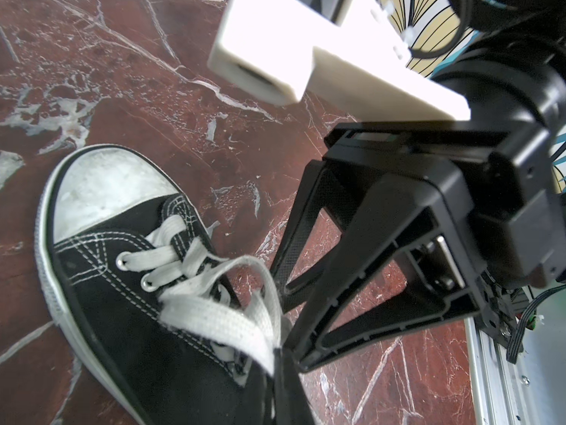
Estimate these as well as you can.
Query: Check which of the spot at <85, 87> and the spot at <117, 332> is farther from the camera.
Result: the spot at <85, 87>
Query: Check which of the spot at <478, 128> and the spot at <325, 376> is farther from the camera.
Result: the spot at <325, 376>
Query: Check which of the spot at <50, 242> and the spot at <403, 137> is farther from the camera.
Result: the spot at <50, 242>
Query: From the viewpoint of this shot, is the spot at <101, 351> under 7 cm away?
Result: no
